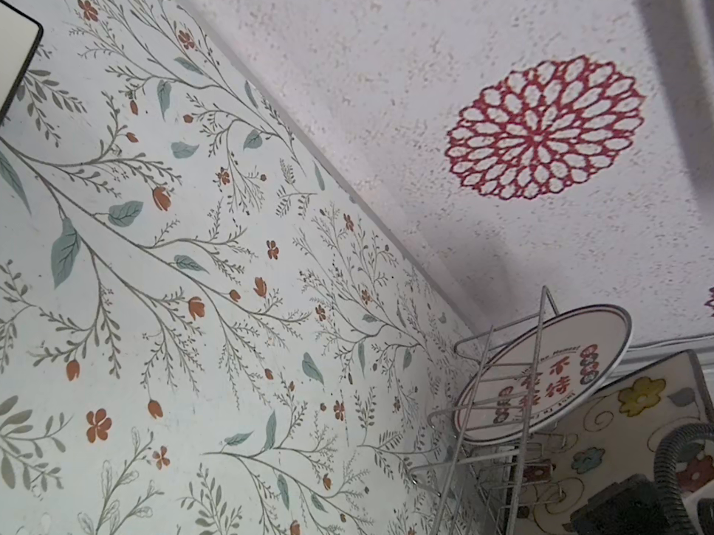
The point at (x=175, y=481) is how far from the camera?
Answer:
The camera sees the point at (x=175, y=481) at a depth of 0.268 m.
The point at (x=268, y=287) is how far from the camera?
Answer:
The camera sees the point at (x=268, y=287) at a depth of 0.396 m.
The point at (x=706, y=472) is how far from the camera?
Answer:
The camera sees the point at (x=706, y=472) at a depth of 0.494 m.
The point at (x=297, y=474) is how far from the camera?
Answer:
The camera sees the point at (x=297, y=474) at a depth of 0.364 m.
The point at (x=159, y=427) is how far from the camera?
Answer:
The camera sees the point at (x=159, y=427) at a depth of 0.268 m.
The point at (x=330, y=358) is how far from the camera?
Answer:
The camera sees the point at (x=330, y=358) at a depth of 0.443 m.
